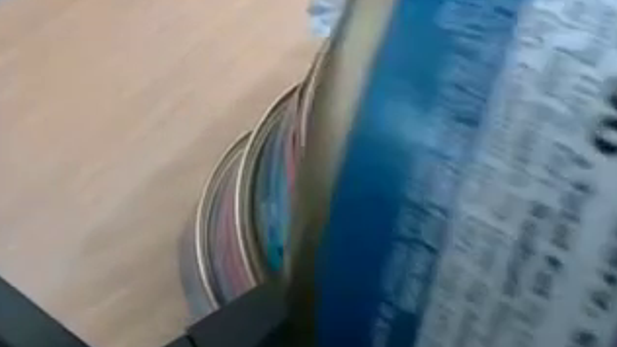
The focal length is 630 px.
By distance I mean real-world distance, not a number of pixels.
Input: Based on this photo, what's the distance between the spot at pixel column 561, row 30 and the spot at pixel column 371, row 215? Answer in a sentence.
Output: The Euclidean distance from the spot at pixel column 561, row 30 to the spot at pixel column 371, row 215 measures 2.9cm.
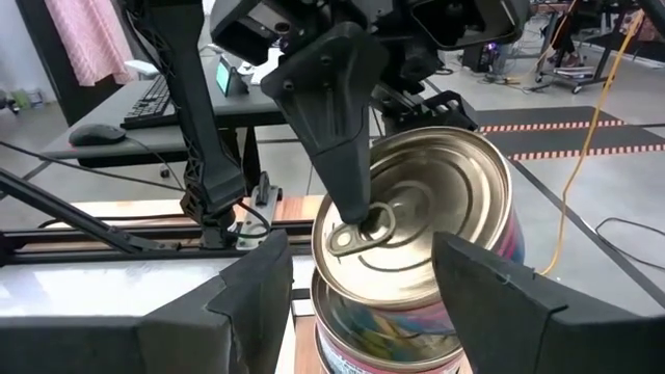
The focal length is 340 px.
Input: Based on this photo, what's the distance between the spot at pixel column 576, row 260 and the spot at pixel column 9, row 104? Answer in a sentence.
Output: The Euclidean distance from the spot at pixel column 576, row 260 to the spot at pixel column 9, row 104 measures 537.4cm.
